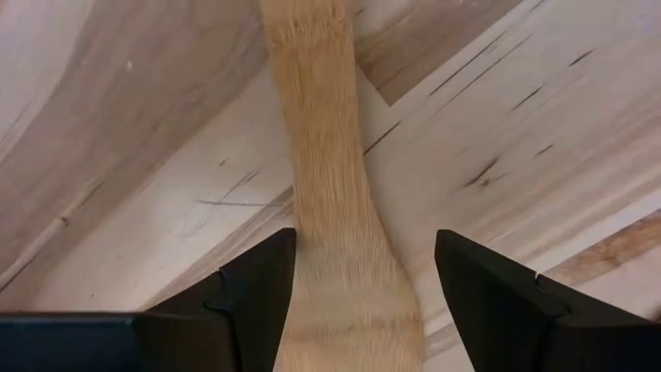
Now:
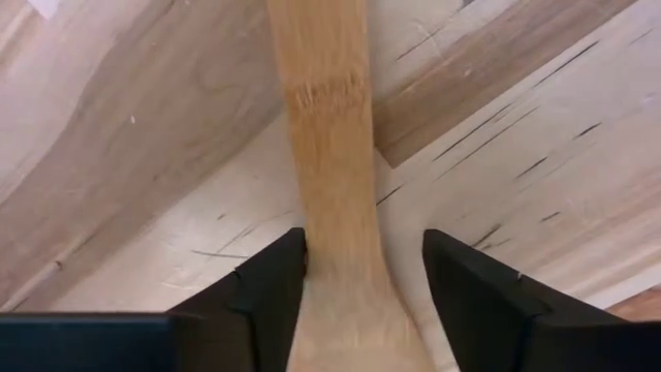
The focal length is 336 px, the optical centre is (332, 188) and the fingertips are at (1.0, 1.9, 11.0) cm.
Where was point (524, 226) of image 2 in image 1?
[520, 160]
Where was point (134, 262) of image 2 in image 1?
[139, 216]
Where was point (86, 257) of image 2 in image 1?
[90, 212]
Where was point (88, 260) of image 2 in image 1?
[92, 215]
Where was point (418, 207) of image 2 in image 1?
[415, 145]
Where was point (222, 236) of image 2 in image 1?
[224, 183]
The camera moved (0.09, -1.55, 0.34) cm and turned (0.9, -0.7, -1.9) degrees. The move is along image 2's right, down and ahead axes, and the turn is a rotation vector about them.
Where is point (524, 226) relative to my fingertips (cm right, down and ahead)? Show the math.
In image 1: (520, 160)
Lens distortion: small
Corrected for the turn = (520, 160) rotated by (-0.9, 0.7, 1.9) degrees = (526, 171)
Shift in y = 171 − 226 = -55 px
Pixels from centre = 171 − 188 = -17 px
Depth = (focal length × move down − pixels from centre × move ahead) ÷ shift = (336 × (-1.55) − (-17) × 0.34) ÷ (-55) = (-520.8 − (-5.78)) ÷ (-55) = -515.02 ÷ (-55) = 9.4 cm
Right of the camera = (x − centre x) × depth ÷ focal length = (524 − 332) × 9.4 ÷ 336 = 5.4 cm
Down from the camera = (y − centre y) × depth ÷ focal length = (226 − 188) × 9.4 ÷ 336 = 1.1 cm
Offset = (right, down, depth) − fingertips = (5.4, 1.1, 9.4) − (1.0, 1.9, 11.0) = (4.4, -0.8, -1.6) cm
Would the fingertips close on that exact spot? maybe
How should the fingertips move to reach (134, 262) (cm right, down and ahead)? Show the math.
In image 1: (139, 216)
Lens distortion: small
Corrected for the turn = (139, 216) rotated by (-0.9, 0.7, 1.9) degrees = (143, 215)
Shift in y = 215 − 262 = -47 px
Pixels from centre = 215 − 188 = 27 px
Depth = (focal length × move down − pixels from centre × move ahead) ÷ shift = (336 × (-1.55) − 27 × 0.34) ÷ (-47) = (-520.8 − 9.18) ÷ (-47) = -529.98 ÷ (-47) = 11.3 cm
Right of the camera = (x − centre x) × depth ÷ focal length = (134 − 332) × 11.3 ÷ 336 = -6.7 cm
Down from the camera = (y − centre y) × depth ÷ focal length = (262 − 188) × 11.3 ÷ 336 = 2.5 cm
Offset = (right, down, depth) − fingertips = (-6.7, 2.5, 11.3) − (1.0, 1.9, 11.0) = (-7.7, 0.6, 0.3) cm
Would the fingertips close on that exact spot? no
